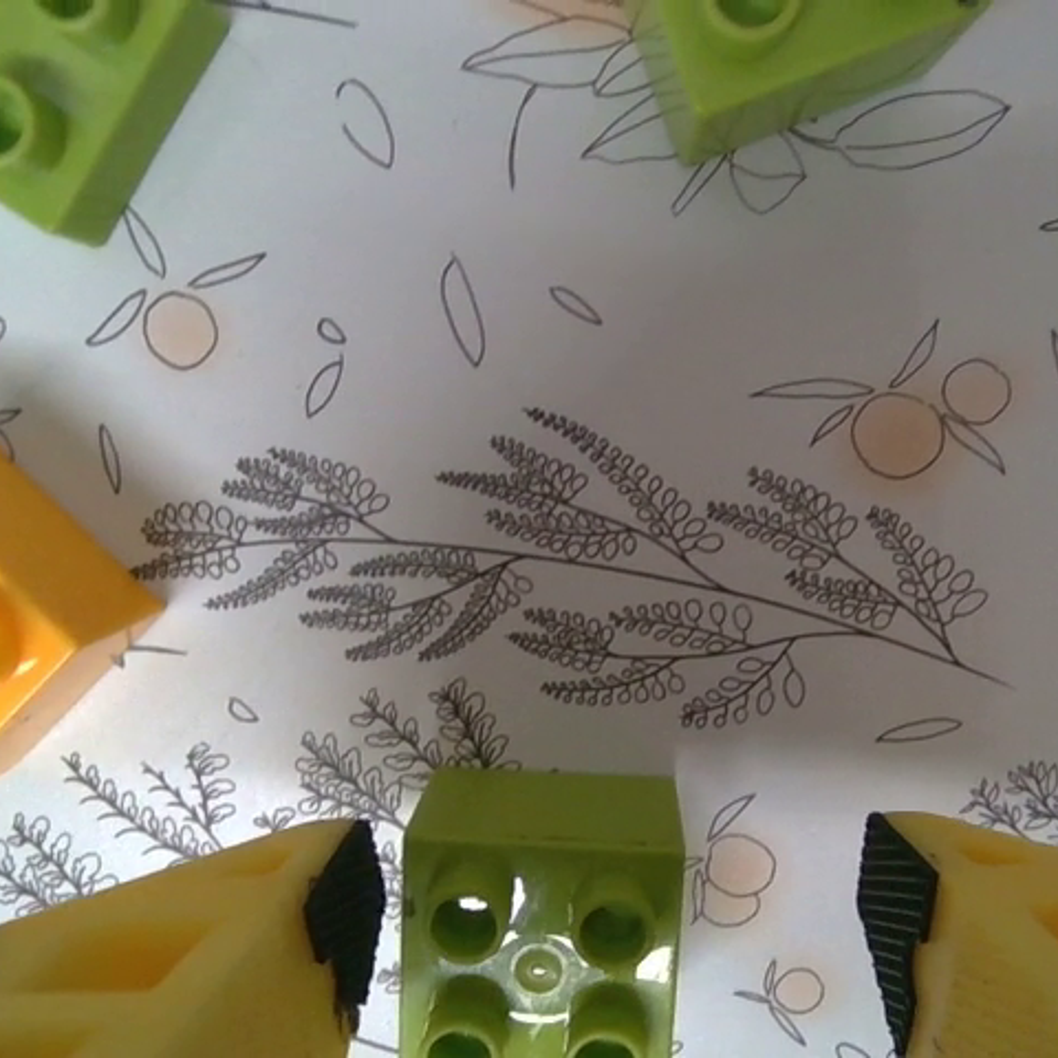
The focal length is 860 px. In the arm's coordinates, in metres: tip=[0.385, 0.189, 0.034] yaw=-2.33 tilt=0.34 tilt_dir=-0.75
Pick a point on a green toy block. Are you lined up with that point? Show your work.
Green toy block: at (545, 876)
Going straight down, the gripper lands at: (623, 852)
Error right in the image ≈ -0.009 m
Error up in the image ≈ -0.003 m
Image right, in the arm's axes = (cos(yaw), sin(yaw)) = (cos(-2.33), sin(-2.33)) = (-0.688, -0.725)
Image up, in the arm's axes = (-sin(yaw), cos(yaw)) = (0.725, -0.688)
Move = error right · image right + error up · image up = -0.009 · (-0.688, -0.725) + (-0.003) · (0.725, -0.688) = (0.004, 0.009) m
Target = tip + move = (0.385, 0.189) + (0.004, 0.009) = (0.389, 0.198) m
Length of the move = √(0.004² + 0.009²) = 0.010 m
Lined up (within 0.02 m)? 0.010 < 0.02, so yes
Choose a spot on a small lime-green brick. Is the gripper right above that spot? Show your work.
Small lime-green brick: at (741, 71)
Going straight down, the gripper lands at: (623, 852)
Error right in the image ≈ 0.013 m
Error up in the image ≈ 0.080 m
Image right, in the arm's axes = (cos(yaw), sin(yaw)) = (cos(-2.33), sin(-2.33)) = (-0.688, -0.725)
Image up, in the arm's axes = (-sin(yaw), cos(yaw)) = (0.725, -0.688)
Move = error right · image right + error up · image up = 0.013 · (-0.688, -0.725) + 0.080 · (0.725, -0.688) = (0.049, -0.064) m
Target = tip + move = (0.385, 0.189) + (0.049, -0.064) = (0.434, 0.125) m
Length of the move = √(0.049² + (-0.064)²) = 0.081 m
Lined up (within 0.02 m)? 0.081 ≥ 0.02, so no
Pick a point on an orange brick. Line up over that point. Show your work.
Orange brick: at (20, 611)
Going straight down, the gripper lands at: (623, 852)
Error right in the image ≈ -0.064 m
Error up in the image ≈ 0.028 m
Image right, in the arm's axes = (cos(yaw), sin(yaw)) = (cos(-2.33), sin(-2.33)) = (-0.688, -0.725)
Image up, in the arm's axes = (-sin(yaw), cos(yaw)) = (0.725, -0.688)
Move = error right · image right + error up · image up = -0.064 · (-0.688, -0.725) + 0.028 · (0.725, -0.688) = (0.064, 0.027) m
Target = tip + move = (0.385, 0.189) + (0.064, 0.027) = (0.449, 0.216) m
Length of the move = √(0.064² + 0.027²) = 0.069 m
Lined up before moving (within 0.02 m)? 0.069 ≥ 0.02, so no
